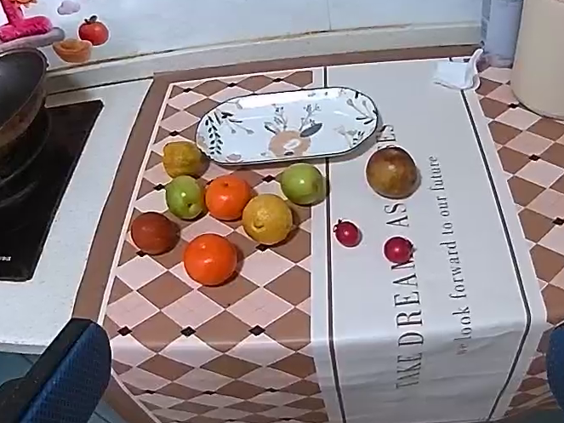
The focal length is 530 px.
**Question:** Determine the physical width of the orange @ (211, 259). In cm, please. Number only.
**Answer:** 7.2

